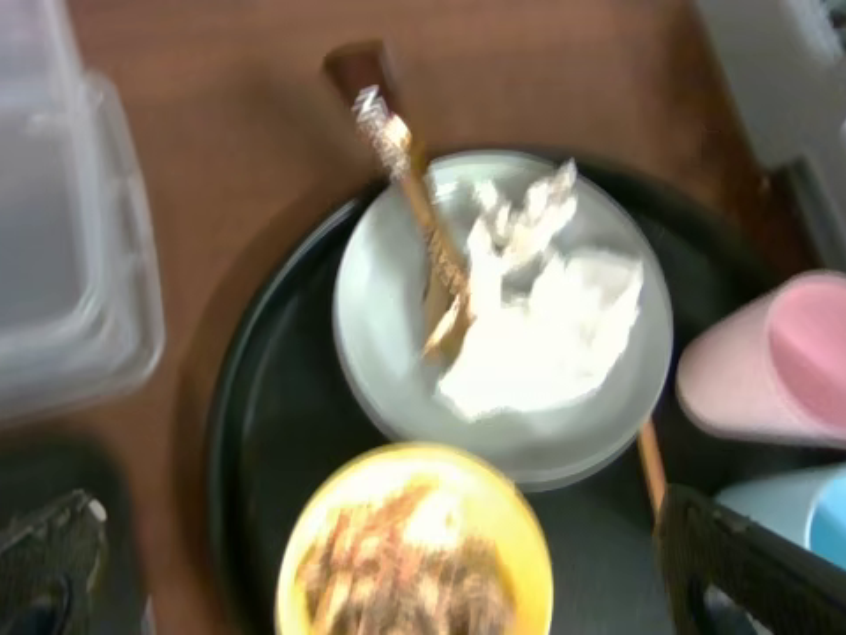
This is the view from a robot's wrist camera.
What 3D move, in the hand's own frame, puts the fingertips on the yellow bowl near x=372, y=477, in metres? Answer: left 0.004; down 0.109; forward 0.135
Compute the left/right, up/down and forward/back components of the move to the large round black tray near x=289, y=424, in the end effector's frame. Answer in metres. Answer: left 0.049; down 0.111; forward 0.178
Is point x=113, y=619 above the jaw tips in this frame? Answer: no
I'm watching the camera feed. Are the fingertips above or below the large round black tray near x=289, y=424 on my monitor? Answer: below
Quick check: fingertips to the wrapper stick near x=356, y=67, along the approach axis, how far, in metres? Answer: 0.251
